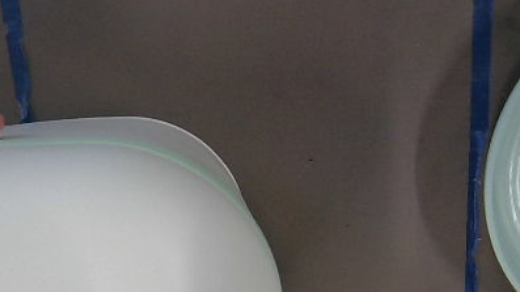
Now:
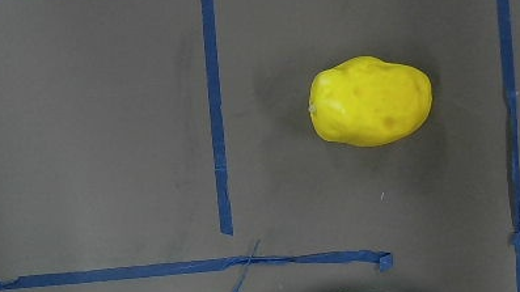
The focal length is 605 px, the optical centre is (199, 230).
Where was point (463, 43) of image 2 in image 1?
out of view
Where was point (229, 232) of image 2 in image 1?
out of view
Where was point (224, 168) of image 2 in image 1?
out of view
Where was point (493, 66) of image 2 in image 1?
out of view
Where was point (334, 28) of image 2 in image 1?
out of view
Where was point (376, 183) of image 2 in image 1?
out of view
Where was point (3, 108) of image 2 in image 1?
out of view
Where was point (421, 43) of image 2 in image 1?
out of view
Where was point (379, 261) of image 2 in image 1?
out of view
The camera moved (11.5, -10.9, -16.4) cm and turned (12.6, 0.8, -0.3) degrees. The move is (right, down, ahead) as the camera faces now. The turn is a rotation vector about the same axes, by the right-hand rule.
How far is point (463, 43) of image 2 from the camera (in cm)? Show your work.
Match in image 1: out of view, so can't triangulate
Depth by eye ≈ 48.4 cm
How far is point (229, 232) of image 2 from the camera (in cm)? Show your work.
Match in image 1: out of view, so can't triangulate
Depth by eye ≈ 49.2 cm
